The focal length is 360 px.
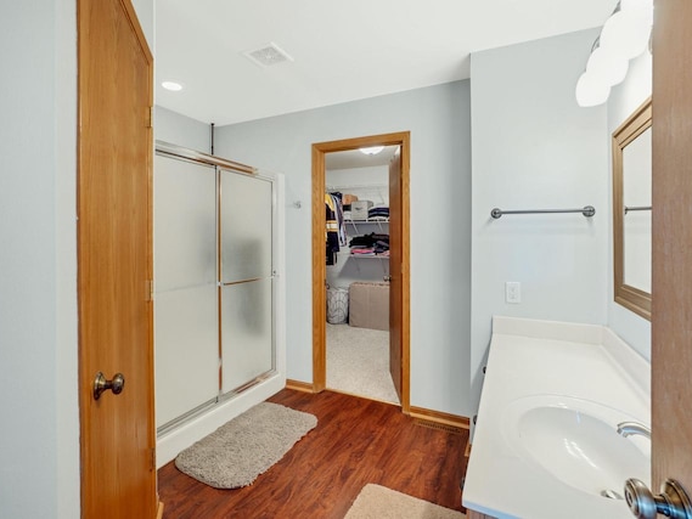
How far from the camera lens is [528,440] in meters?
1.05

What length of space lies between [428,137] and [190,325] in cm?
207

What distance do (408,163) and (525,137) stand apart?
2.70ft

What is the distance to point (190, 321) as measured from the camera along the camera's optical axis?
227cm

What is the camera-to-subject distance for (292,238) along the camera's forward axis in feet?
10.3

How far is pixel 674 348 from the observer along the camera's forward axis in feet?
1.68

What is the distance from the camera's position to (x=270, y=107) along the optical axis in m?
2.99

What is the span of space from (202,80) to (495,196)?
2088 mm

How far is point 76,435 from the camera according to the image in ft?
2.66

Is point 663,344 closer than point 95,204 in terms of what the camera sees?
Yes

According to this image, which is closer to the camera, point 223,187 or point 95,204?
point 95,204

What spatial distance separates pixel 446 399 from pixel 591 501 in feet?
6.54

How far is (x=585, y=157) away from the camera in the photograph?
1928 mm

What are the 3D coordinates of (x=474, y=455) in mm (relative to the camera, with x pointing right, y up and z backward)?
(299, -457, -853)

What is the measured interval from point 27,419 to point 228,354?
1.93 metres

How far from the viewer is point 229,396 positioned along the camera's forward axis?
2597 millimetres

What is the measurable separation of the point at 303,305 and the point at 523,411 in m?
2.22

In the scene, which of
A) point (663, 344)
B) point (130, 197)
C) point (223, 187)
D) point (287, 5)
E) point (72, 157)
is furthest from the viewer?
point (223, 187)

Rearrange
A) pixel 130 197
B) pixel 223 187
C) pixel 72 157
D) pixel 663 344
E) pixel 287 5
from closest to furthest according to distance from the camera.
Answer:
pixel 663 344 < pixel 72 157 < pixel 130 197 < pixel 287 5 < pixel 223 187

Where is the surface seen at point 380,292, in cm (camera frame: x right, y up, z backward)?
(47, -46, -506)

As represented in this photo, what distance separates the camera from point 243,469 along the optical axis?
198 centimetres

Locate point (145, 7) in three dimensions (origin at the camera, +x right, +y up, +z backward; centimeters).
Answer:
(-81, 101, -142)

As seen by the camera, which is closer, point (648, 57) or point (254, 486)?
point (648, 57)
